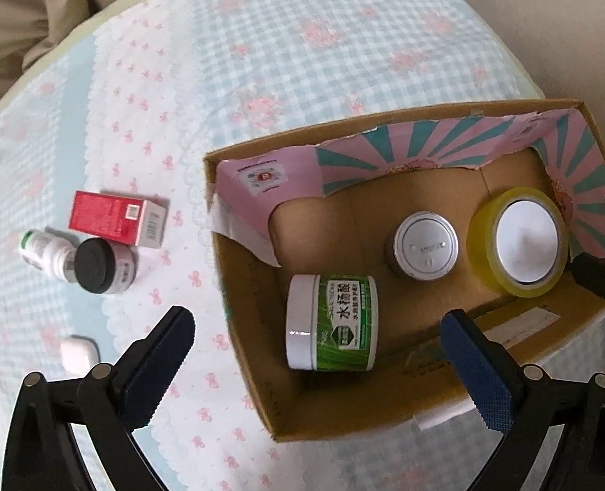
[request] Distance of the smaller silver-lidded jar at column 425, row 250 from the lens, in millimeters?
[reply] Roughly 197 millimeters.
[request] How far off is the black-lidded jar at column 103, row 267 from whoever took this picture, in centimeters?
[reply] Roughly 21.8 centimeters.
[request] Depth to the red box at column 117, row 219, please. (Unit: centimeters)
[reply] Roughly 22.7 centimeters.
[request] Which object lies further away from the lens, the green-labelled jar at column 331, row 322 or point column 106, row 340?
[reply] Point column 106, row 340.
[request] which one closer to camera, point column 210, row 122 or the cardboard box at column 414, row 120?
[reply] The cardboard box at column 414, row 120.
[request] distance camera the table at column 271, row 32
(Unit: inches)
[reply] Roughly 10.9 inches.
